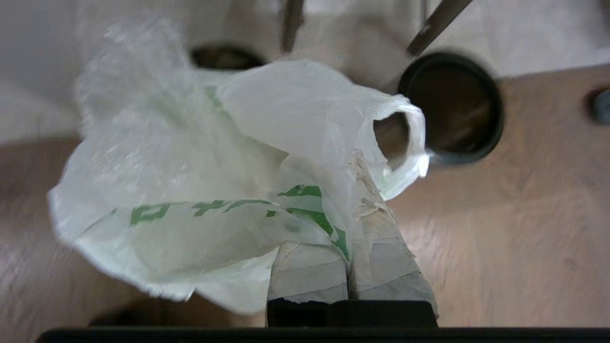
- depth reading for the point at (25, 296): 68.2 cm
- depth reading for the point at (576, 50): 98.6 cm
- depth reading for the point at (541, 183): 89.9 cm
